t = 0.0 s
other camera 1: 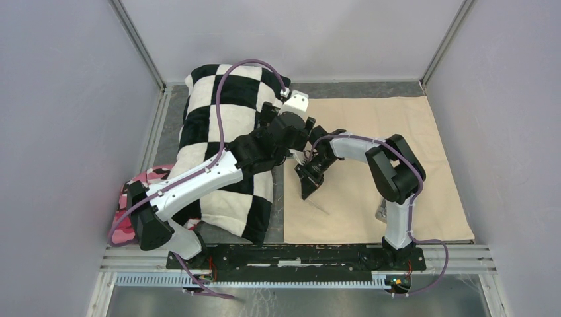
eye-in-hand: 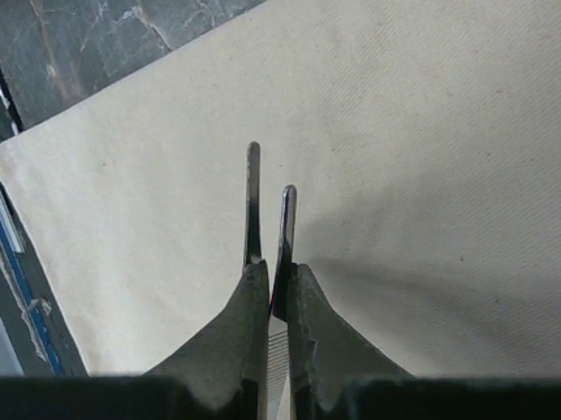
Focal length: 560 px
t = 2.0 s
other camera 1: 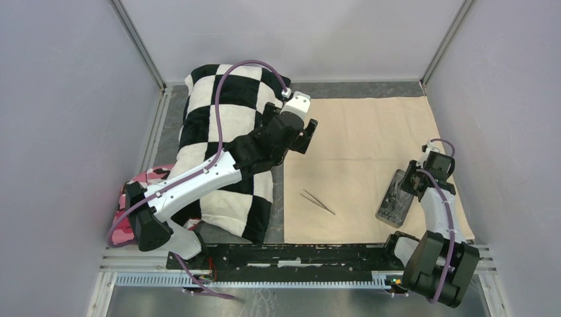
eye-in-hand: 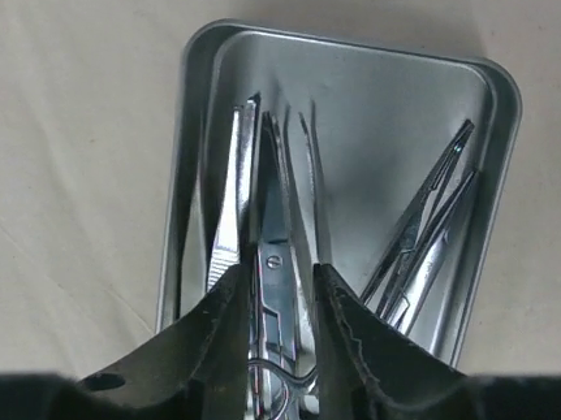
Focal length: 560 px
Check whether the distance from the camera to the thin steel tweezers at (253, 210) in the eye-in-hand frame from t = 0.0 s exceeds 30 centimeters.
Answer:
no
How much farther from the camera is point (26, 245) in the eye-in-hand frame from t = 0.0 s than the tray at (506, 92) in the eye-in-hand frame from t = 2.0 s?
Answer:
13.9 centimeters
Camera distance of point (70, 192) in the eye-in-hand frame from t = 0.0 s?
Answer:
around 23.5 centimeters
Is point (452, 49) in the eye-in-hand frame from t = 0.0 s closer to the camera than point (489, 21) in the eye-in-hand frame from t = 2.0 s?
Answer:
yes
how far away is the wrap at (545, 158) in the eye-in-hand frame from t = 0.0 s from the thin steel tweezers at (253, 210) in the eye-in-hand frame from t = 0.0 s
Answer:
around 7.9 centimeters
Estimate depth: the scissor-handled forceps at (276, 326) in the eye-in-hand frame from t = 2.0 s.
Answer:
around 19.4 centimeters
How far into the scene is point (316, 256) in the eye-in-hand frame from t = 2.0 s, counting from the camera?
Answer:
around 18.6 centimeters
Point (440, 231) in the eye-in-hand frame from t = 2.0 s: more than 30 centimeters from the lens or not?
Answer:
no
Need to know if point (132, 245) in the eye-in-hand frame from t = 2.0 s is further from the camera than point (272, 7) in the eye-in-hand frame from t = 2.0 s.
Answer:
yes
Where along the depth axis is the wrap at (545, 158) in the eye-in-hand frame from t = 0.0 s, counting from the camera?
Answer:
around 10.6 centimeters
